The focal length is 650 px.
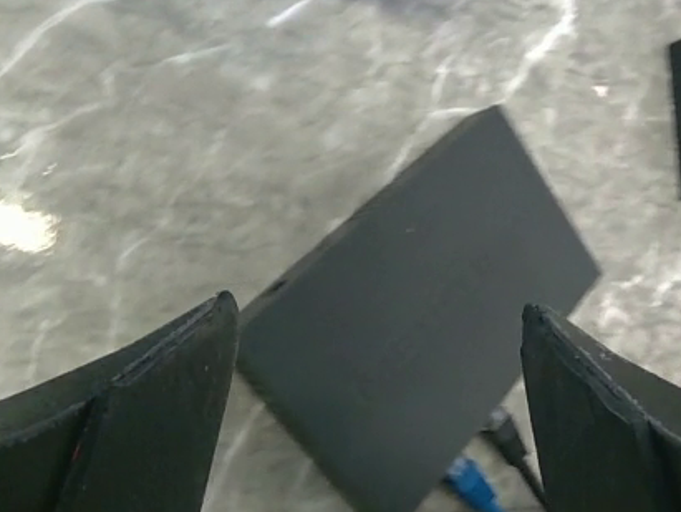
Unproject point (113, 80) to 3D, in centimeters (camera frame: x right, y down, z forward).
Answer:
(-8.1, -6.3, 23.9)

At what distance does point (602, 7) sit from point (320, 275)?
25.1 centimetres

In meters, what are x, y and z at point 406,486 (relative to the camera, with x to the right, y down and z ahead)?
(0.026, 0.088, 0.248)

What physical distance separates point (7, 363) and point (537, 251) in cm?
21.1

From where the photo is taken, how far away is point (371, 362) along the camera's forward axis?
0.246m

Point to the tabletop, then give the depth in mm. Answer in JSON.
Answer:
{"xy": [126, 85], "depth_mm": 241}

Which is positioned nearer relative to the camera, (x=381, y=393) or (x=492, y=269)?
(x=381, y=393)

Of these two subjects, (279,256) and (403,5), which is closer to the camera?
(279,256)

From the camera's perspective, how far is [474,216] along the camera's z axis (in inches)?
10.77

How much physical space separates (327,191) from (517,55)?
0.446 ft

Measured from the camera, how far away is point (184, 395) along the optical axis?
0.119 m

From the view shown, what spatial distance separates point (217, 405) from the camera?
0.142 m

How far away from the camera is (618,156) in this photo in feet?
1.166

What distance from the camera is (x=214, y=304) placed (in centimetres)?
14.3

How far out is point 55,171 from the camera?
0.228 metres

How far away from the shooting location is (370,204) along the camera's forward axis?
26.5 centimetres

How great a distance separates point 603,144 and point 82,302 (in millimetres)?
276

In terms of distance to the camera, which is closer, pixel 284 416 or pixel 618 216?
pixel 284 416
